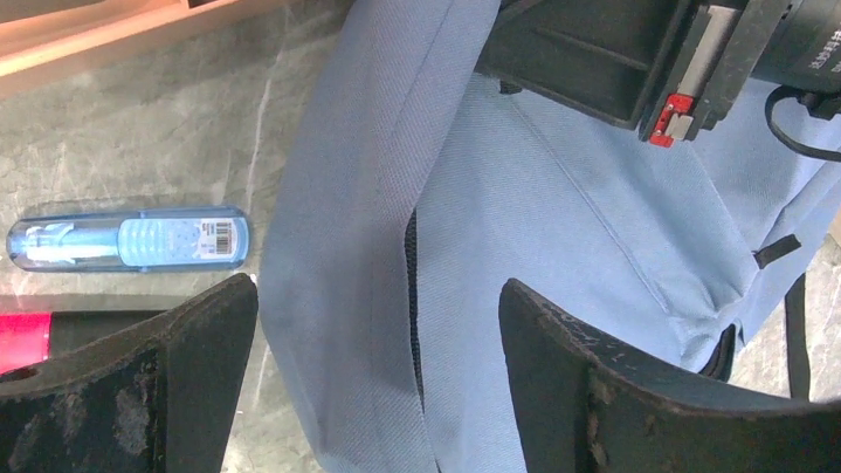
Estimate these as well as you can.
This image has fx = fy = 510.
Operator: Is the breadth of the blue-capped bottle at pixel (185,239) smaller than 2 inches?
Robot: yes
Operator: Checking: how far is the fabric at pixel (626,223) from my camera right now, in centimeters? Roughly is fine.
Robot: 28 centimeters
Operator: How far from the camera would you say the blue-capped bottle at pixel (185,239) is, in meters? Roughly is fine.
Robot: 0.20 meters
